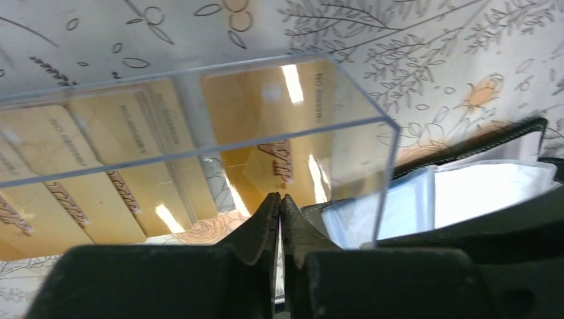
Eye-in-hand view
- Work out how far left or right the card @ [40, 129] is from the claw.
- 9.6 cm to the left
